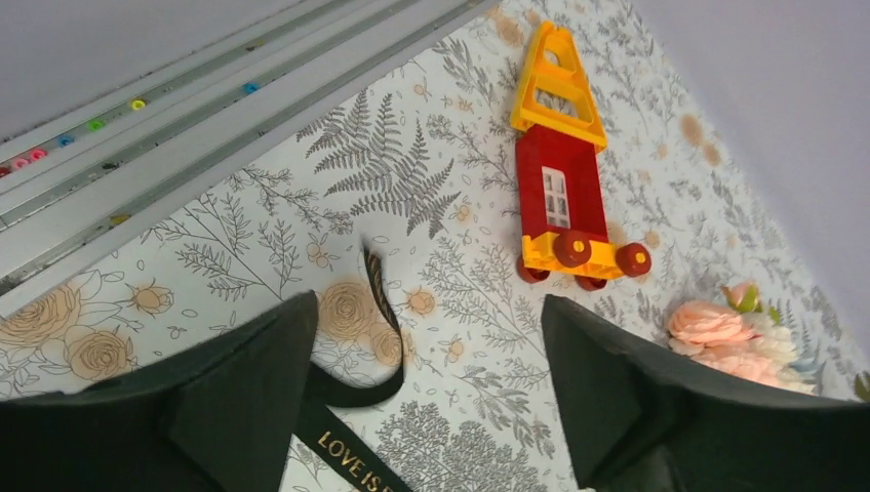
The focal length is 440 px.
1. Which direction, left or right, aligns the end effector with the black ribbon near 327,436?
left
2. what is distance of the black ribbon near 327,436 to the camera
approximately 11.2 inches
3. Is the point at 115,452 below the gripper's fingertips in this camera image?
yes
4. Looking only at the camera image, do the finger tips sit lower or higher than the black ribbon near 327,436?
higher
